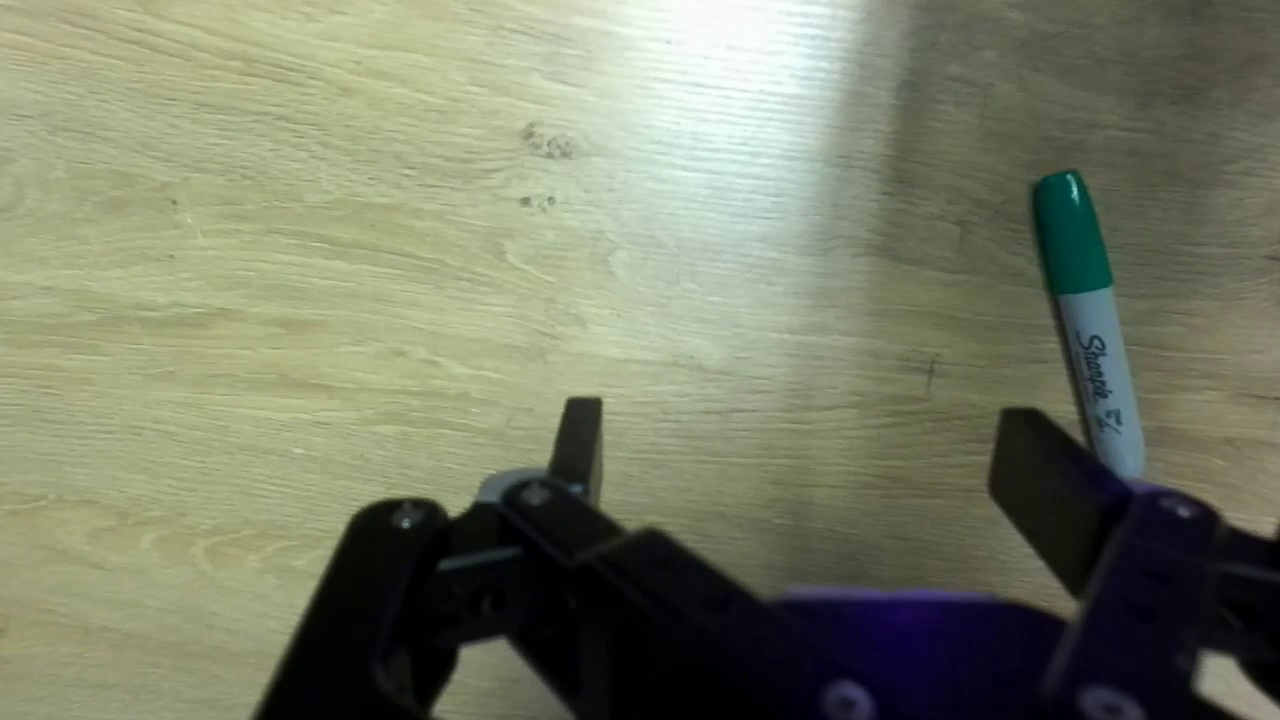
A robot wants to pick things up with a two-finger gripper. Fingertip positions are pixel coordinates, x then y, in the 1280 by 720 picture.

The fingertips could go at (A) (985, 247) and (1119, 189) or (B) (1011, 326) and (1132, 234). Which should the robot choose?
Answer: B

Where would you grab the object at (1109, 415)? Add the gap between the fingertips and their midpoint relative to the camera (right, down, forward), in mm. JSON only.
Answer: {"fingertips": [[1034, 339], [1128, 313]], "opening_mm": 40, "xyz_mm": [188, -15, 318]}

